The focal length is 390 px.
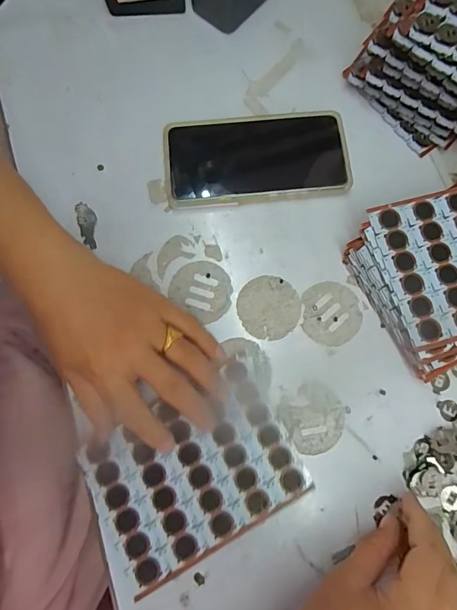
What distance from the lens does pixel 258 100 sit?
360 millimetres

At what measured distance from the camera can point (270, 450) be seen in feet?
1.055

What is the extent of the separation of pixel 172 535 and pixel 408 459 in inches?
7.48

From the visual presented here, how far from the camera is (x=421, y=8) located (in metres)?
0.268

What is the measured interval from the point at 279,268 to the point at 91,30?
0.312 m

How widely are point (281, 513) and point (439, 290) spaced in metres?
0.210

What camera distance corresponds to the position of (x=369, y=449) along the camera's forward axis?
1.059ft

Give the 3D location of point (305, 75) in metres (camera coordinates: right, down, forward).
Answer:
(0.079, -0.234, 0.361)

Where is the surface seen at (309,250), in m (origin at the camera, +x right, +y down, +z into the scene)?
(0.075, -0.053, 0.344)

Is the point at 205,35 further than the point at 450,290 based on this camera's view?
Yes

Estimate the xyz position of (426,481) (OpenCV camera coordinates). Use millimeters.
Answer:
(154, 130, 311)

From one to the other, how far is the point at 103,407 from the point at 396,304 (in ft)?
0.788

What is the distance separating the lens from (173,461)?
1.065 ft

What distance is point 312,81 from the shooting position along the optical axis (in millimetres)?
360

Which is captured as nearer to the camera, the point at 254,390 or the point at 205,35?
the point at 254,390

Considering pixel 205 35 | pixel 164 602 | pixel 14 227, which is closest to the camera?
pixel 14 227

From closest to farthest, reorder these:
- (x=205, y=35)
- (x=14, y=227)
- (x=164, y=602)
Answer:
1. (x=14, y=227)
2. (x=164, y=602)
3. (x=205, y=35)

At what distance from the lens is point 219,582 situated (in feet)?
1.043

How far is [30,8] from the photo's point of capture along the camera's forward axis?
366 mm

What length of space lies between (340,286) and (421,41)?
202mm

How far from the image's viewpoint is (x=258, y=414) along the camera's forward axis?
324 millimetres

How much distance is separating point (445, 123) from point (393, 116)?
0.051 m
